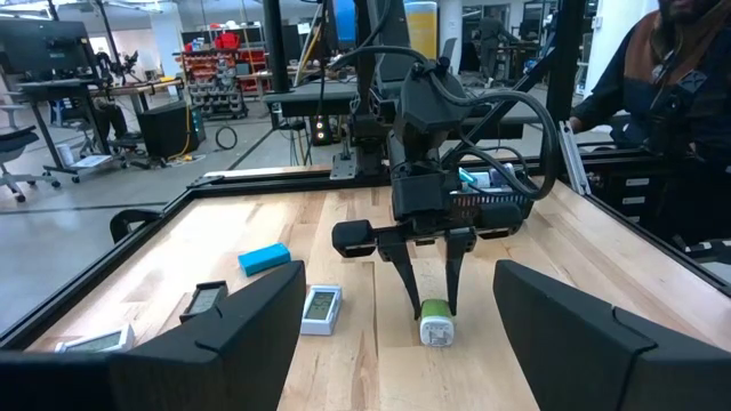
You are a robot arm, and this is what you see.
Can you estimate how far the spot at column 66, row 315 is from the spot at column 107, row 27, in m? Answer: 4.75 m
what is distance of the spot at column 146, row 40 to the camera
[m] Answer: 4.27 m
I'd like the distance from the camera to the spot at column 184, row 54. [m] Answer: 4.26 m
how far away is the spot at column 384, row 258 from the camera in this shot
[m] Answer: 0.38 m
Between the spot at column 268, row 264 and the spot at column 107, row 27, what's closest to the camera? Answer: the spot at column 268, row 264
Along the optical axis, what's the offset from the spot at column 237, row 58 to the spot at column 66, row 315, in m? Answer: -3.98 m
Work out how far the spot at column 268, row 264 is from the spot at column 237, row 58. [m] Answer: 4.58 m
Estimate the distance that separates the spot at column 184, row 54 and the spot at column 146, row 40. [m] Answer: 0.48 m
